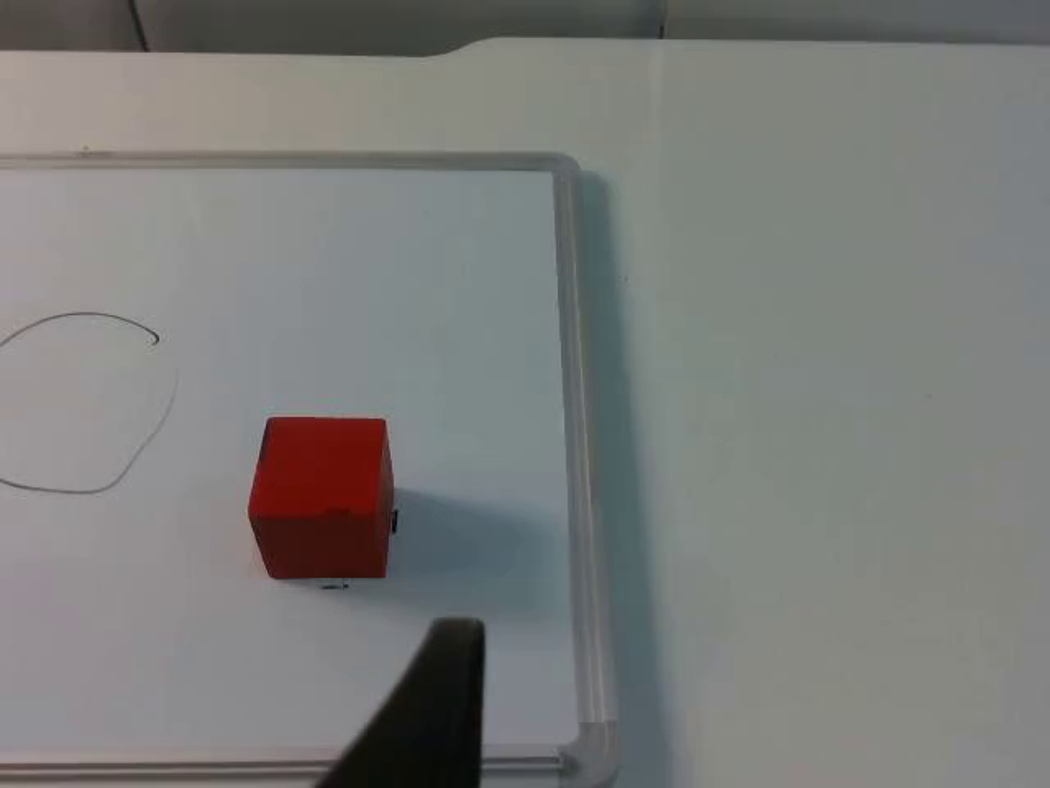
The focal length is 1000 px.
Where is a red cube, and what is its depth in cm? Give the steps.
Position in the image: (322, 491)
Edges: (320, 417), (320, 577)
Size in the image = 577 − 417 = 160 px
Real size ≈ 6.7 cm
Depth = focal length × real size ÷ size in the image = 1000 × 6.7 ÷ 160 = 41.9 cm
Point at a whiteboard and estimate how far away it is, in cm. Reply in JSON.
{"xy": [301, 288], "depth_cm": 54.6}
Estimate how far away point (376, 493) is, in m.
0.39
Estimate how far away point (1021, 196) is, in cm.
61.0
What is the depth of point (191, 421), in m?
0.48
